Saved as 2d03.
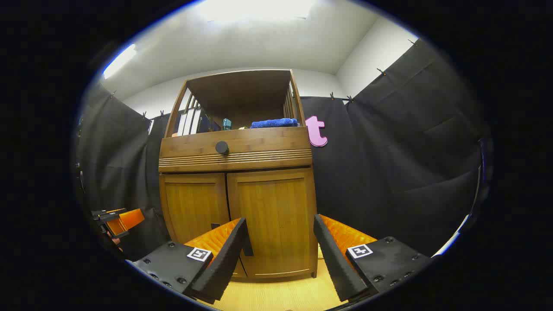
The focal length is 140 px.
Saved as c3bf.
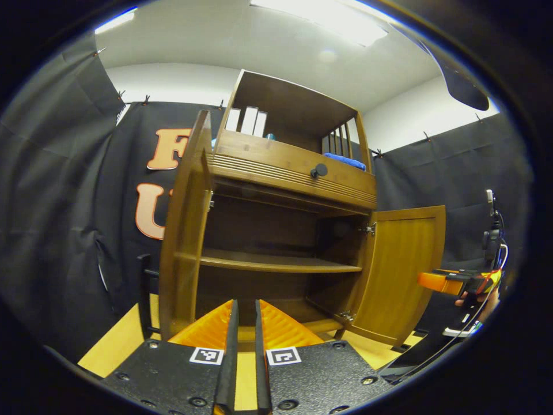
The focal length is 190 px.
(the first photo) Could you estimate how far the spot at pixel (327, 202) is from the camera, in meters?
roughly 1.013 metres
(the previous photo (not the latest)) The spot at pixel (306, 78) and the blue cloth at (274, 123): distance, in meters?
roughly 2.057 metres
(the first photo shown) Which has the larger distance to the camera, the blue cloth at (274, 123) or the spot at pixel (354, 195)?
the spot at pixel (354, 195)
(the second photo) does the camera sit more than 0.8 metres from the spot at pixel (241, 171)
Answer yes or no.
no
